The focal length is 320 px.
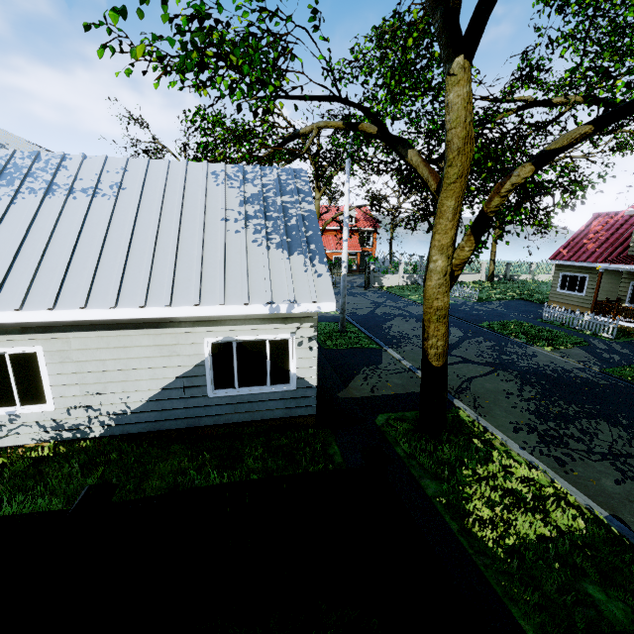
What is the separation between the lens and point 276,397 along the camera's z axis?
7.55m

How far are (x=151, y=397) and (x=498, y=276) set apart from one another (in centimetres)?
3837

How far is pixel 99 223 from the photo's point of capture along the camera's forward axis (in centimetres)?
695

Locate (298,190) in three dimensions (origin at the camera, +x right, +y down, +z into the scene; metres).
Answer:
(-0.50, -3.47, 8.71)

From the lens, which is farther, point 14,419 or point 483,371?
point 483,371

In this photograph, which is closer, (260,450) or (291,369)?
(260,450)

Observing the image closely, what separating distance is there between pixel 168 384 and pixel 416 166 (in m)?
7.21

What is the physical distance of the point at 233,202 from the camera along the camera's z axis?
26.3 feet

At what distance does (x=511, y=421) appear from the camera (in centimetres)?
862

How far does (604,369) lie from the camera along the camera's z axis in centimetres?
1230

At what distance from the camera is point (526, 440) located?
308 inches

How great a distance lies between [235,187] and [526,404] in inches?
411

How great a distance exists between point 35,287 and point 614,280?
27.2m

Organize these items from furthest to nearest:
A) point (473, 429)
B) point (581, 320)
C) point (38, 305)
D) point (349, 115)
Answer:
point (581, 320) → point (349, 115) → point (473, 429) → point (38, 305)

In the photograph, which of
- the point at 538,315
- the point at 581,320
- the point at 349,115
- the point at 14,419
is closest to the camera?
the point at 14,419

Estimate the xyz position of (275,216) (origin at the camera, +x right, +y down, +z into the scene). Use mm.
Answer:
(-1036, -2534, 7988)

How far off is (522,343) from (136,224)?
16.6 meters

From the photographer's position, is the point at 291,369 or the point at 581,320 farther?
the point at 581,320

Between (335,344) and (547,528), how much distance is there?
32.6 ft

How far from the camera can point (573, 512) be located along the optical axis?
566cm

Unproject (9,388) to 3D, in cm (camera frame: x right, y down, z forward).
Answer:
(-612, 143, 630)

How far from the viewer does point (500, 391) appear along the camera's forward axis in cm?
1030

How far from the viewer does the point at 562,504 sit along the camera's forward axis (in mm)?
5844
